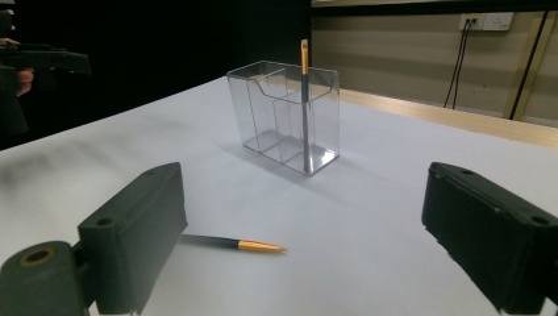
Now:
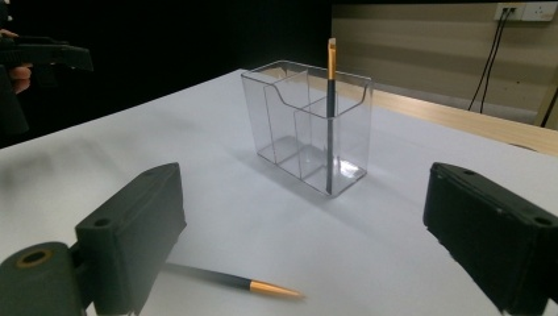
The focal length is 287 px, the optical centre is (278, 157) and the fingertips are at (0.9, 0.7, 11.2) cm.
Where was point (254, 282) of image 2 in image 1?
[242, 241]
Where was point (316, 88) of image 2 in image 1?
[293, 84]
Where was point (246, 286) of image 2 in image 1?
[235, 246]
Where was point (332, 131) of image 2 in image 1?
[306, 114]
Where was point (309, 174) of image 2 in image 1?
[289, 159]
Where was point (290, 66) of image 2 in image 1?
[269, 66]
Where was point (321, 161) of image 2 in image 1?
[299, 148]
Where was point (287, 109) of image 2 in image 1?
[267, 100]
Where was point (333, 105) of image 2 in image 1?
[307, 93]
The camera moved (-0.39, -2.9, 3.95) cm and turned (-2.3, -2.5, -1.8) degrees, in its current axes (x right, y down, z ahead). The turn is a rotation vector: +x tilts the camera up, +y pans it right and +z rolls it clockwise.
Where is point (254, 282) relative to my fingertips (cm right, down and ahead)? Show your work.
Match in image 1: (242, 241)
Lens distortion: small
Without the rotation = (242, 241) rotated by (2.3, 2.5, 1.8) degrees = (253, 227)
Disparity in y = 227 − 282 = -55 px
Pixels from centre = 227 − 157 = 70 px
Depth = (focal length × move down − pixels from centre × move ahead) ÷ disparity = (287 × (-2.9) − 70 × 3.95) ÷ (-55) = (-832.3 − 276.5) ÷ (-55) = -1108.8 ÷ (-55) = 20.2 cm
Right of the camera = (x − centre x) × depth ÷ focal length = (254 − 278) × 20.2 ÷ 287 = -1.7 cm
Down from the camera = (y − centre y) × depth ÷ focal length = (282 − 157) × 20.2 ÷ 287 = 8.8 cm
From the fingertips = (right, down, depth) − fingertips = (-1.7, 8.8, 20.2) − (0.9, 0.7, 11.2) = (-2.6, 8.1, 9.0) cm
Between the fingers? no
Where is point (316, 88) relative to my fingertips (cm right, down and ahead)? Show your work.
Match in image 1: (293, 84)
Lens distortion: small
Without the rotation = (293, 84) rotated by (2.3, 2.5, 1.8) degrees = (308, 72)
Disparity in y = 72 − 88 = -16 px
Pixels from centre = 72 − 157 = -85 px
Depth = (focal length × move down − pixels from centre × move ahead) ÷ disparity = (287 × (-2.9) − (-85) × 3.95) ÷ (-16) = (-832.3 − (-335.75)) ÷ (-16) = -496.55 ÷ (-16) = 31.0 cm
Right of the camera = (x − centre x) × depth ÷ focal length = (316 − 278) × 31.0 ÷ 287 = 4.1 cm
Down from the camera = (y − centre y) × depth ÷ focal length = (88 − 157) × 31.0 ÷ 287 = -7.5 cm
From the fingertips = (right, down, depth) − fingertips = (4.1, -7.5, 31.0) − (0.9, 0.7, 11.2) = (3.2, -8.2, 19.8) cm
Between the fingers? no
